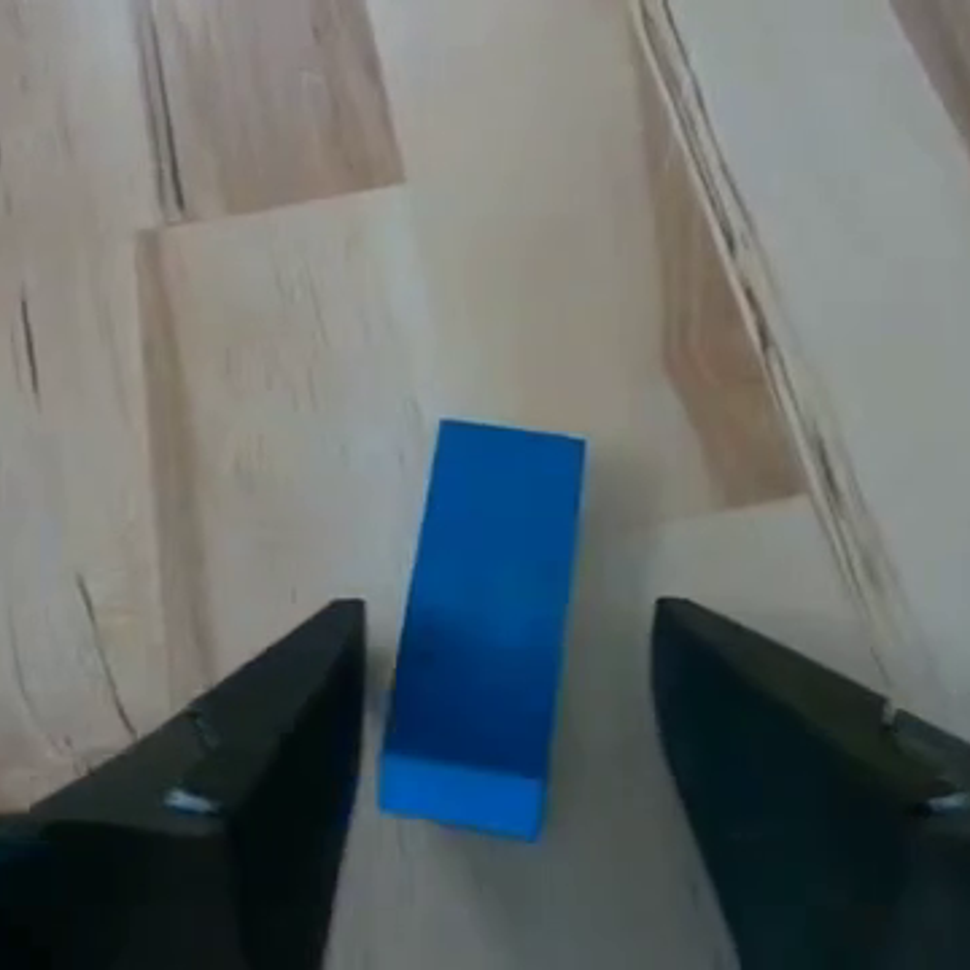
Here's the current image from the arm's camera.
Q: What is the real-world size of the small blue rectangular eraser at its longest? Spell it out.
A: four centimetres
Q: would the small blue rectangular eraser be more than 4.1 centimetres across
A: no
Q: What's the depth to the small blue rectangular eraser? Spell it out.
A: nine centimetres
